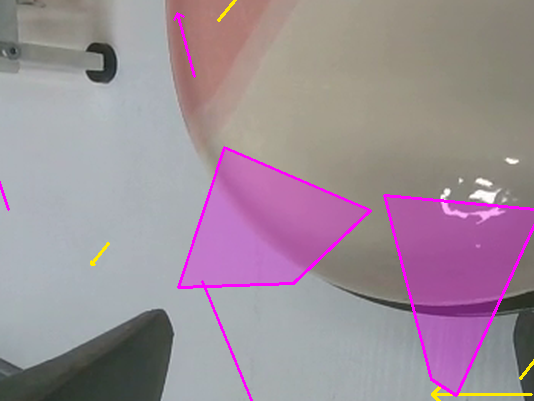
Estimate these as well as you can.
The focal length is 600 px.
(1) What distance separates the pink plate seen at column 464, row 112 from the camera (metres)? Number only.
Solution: 0.185
